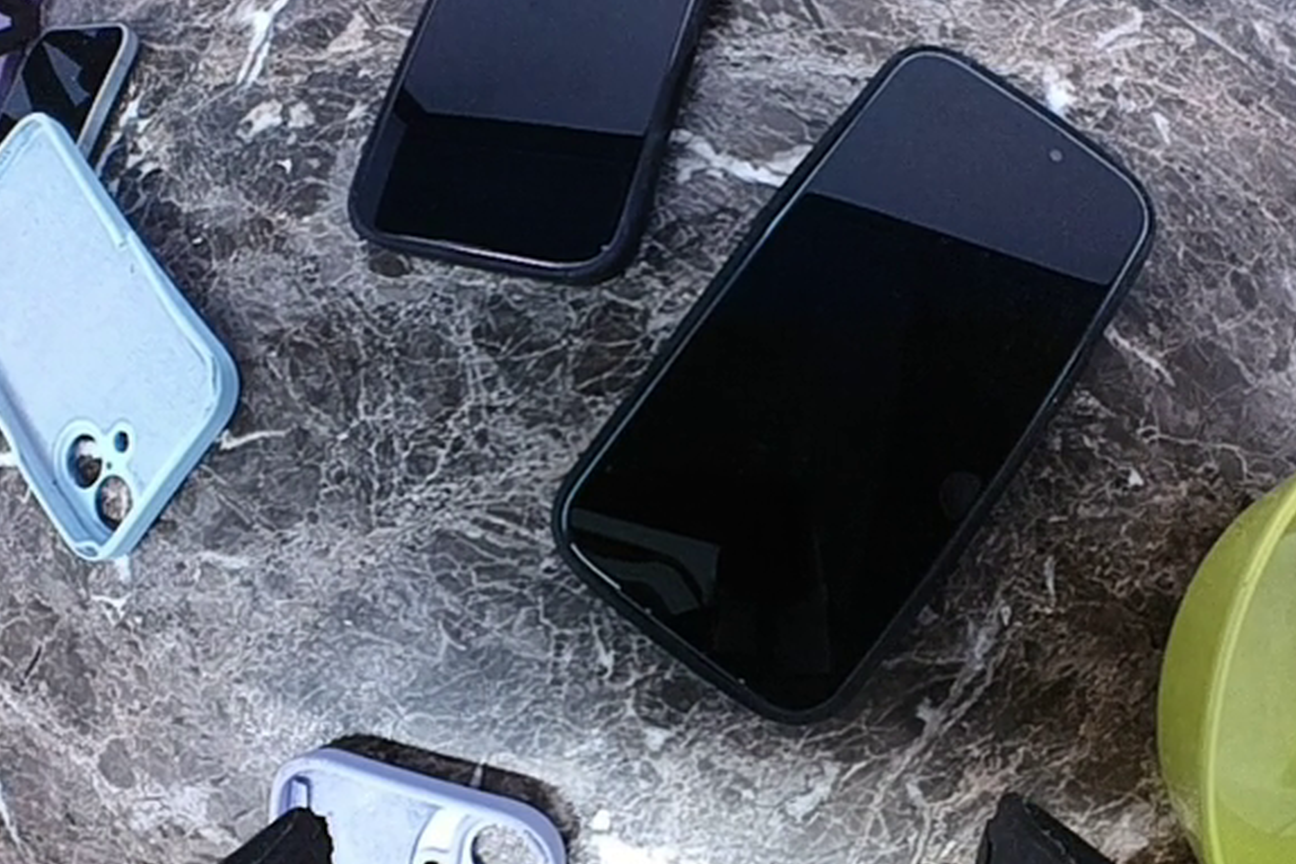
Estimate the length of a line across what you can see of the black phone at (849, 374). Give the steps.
Actual size ~ 7.5 cm
Edges: (717, 276), (1001, 488)
Size in the image = sqrt((1001 - 717)**2 + (488 - 276)**2) = 354 px
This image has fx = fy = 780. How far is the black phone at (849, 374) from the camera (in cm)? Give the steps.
Depth = focal length * actual size / size in the image = 780 * 7.5 / 354 = 16.5 cm
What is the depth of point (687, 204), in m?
0.175
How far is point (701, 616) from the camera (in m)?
0.157
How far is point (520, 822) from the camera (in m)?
0.158
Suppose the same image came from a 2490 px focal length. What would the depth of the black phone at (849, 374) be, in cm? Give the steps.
Depth = focal length * actual size / size in the image = 2490 * 7.5 / 354 = 52.8 cm
